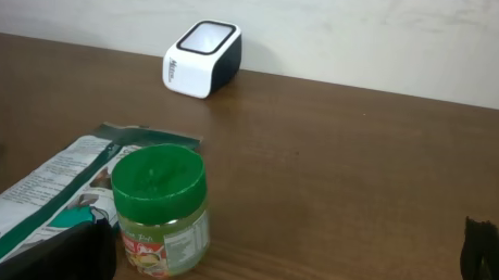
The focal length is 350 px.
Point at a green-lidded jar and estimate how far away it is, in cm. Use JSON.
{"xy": [159, 177], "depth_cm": 25.1}
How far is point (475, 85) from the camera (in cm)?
57.7
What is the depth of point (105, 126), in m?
0.458
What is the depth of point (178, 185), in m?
0.245
